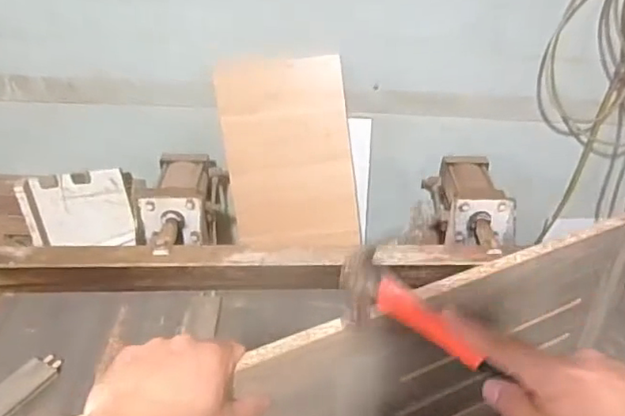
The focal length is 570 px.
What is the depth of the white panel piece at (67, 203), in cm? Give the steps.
Endpoints: (23, 217), (132, 206)
Actual span ≈ 28.0 cm
Span in the image = √((132 − 23)² + (217 − 206)²) = 110 px
Distance = focal length × actual span ÷ span in the image = 570 × 28.0 ÷ 110 = 145.1 cm
